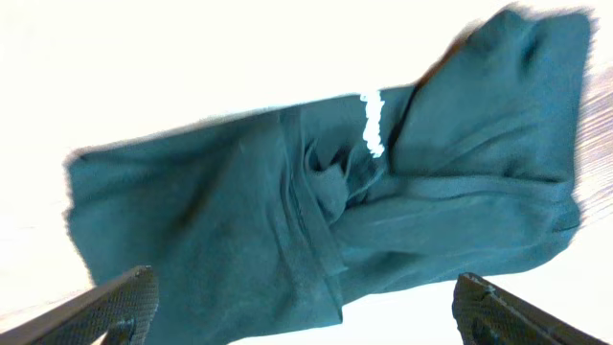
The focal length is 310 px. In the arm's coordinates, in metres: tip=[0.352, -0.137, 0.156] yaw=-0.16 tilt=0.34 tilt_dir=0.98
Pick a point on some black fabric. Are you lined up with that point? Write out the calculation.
Black fabric: at (282, 224)
Spot straight below the gripper: (279, 191)
Gap right in the picture ≈ 0.002 m
Gap up in the picture ≈ -0.025 m
Picture right, in the arm's axes = (cos(yaw), sin(yaw)) = (cos(-0.16), sin(-0.16)) = (0.987, -0.159)
Picture up, in the arm's axes = (-sin(yaw), cos(yaw)) = (0.159, 0.987)
Move = gap right * picture right + gap up * picture up = 0.002 * (0.987, -0.159) + (-0.025) * (0.159, 0.987) = (-0.002, -0.025) m
Target = tip + move = (0.352, -0.137) + (-0.002, -0.025) = (0.350, -0.162) m
Distance to move = sqrt((-0.002)^2 + (-0.025)^2) = 0.025 m
Lined up (within 0.02 m)? 0.025 >= 0.02, so no
